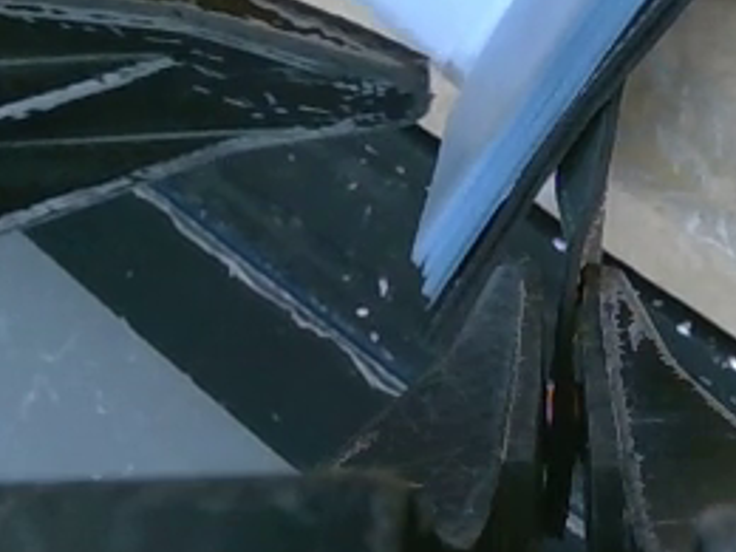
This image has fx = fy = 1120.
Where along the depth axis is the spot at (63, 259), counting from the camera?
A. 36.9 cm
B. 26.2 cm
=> A
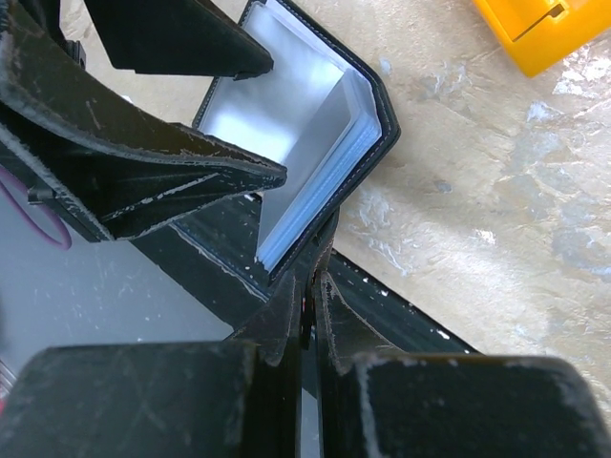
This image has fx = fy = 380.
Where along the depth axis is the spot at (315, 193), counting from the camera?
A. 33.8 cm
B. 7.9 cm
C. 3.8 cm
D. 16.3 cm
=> D
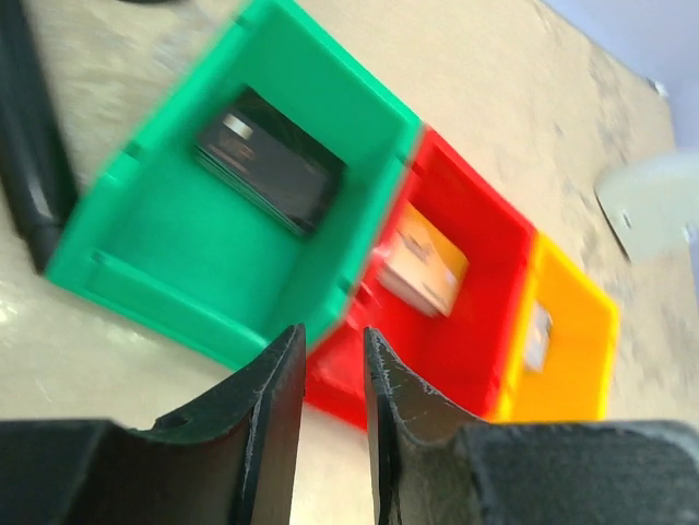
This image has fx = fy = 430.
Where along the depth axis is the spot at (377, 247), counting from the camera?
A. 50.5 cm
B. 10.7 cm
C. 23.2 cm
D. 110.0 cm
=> C
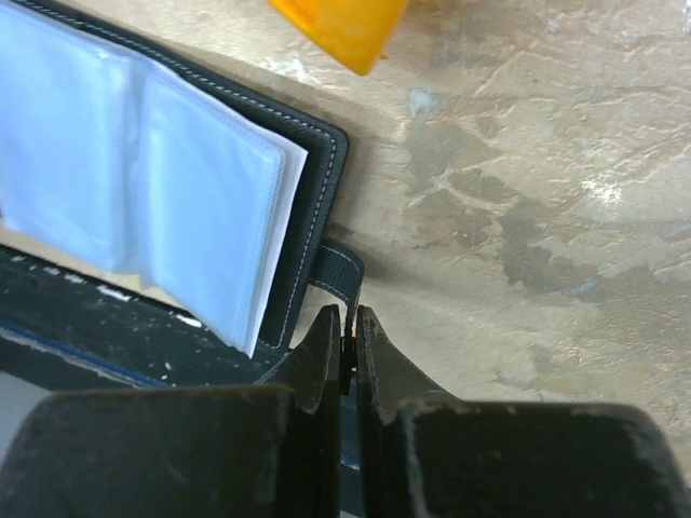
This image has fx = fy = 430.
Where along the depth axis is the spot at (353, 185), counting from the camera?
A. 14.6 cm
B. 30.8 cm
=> A
